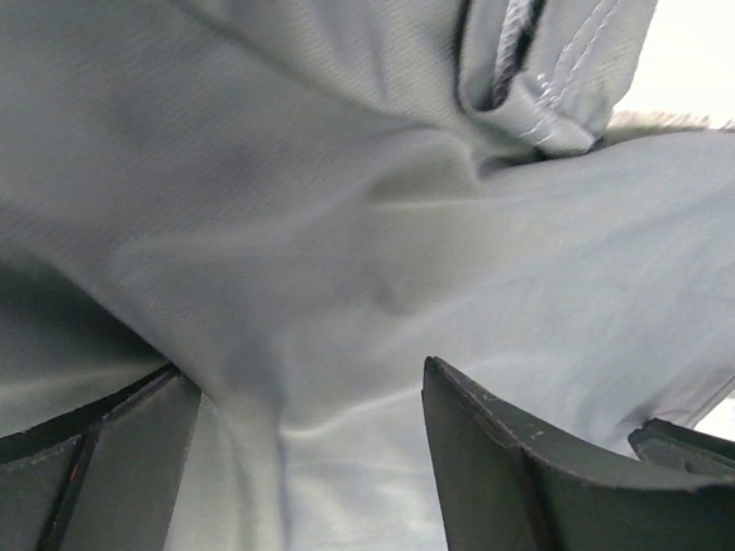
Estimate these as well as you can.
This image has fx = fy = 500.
Input: Coming at the stitched hem at pixel (533, 89) from the side opposite the gripper: is that from the right or left in the image?
Output: right
Input: Would the stitched hem at pixel (533, 89) get closer to the centre if the camera's view shifted right?
Output: yes
